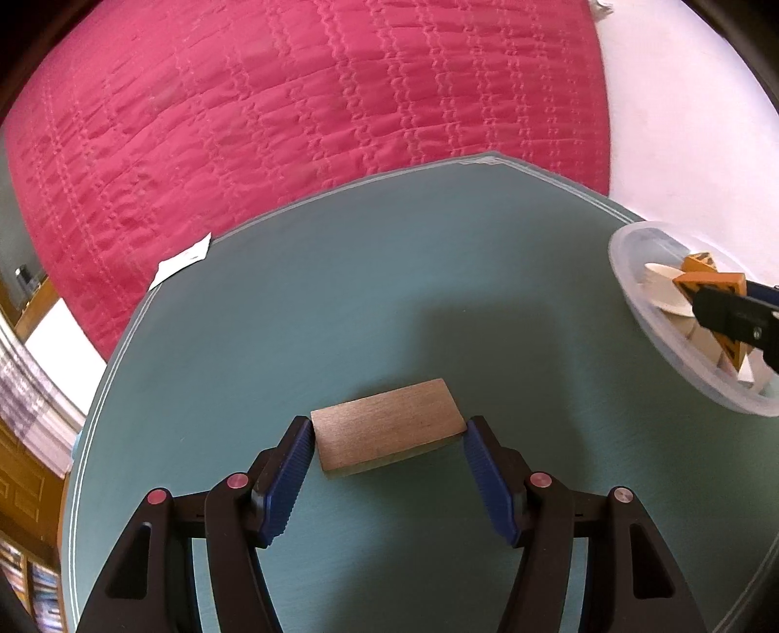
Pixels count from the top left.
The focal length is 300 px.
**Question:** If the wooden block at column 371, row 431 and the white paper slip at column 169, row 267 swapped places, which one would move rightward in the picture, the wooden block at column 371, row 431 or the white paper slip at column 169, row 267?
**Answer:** The white paper slip

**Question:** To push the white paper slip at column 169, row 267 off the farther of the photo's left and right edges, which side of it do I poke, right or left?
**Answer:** Left

